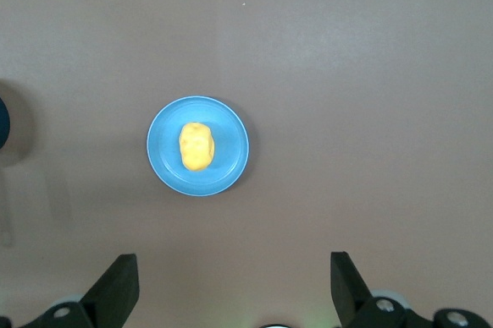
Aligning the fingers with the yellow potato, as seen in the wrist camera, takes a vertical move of 0.003 metres up.
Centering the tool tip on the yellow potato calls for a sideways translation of 0.093 metres left.
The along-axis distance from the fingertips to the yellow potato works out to 0.439 metres.
